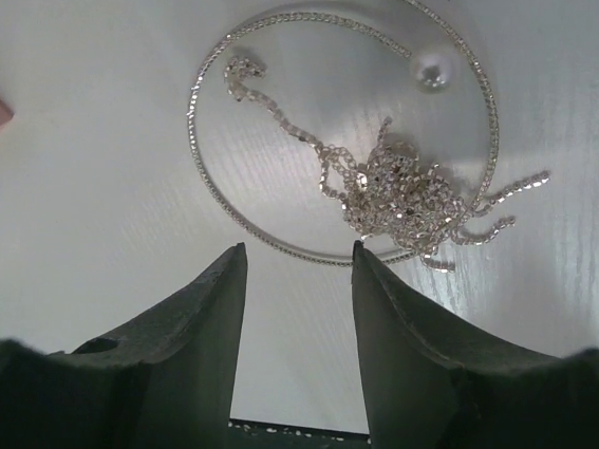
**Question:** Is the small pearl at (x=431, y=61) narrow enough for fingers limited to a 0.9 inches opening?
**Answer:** Yes.

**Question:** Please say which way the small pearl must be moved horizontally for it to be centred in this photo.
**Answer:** Left.

